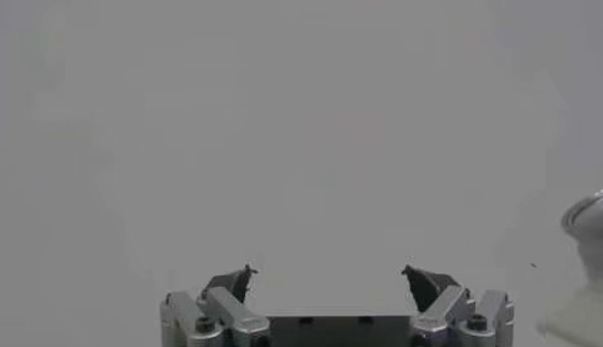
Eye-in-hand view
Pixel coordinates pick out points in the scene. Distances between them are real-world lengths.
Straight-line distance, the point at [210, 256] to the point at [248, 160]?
0.111 metres
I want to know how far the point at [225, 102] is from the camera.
0.459 metres
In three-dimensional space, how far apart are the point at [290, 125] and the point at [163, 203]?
0.163 metres
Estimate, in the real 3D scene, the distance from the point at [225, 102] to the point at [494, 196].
0.332 metres
